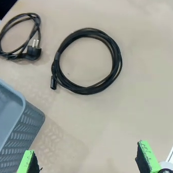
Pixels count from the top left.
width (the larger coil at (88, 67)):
16.2 cm
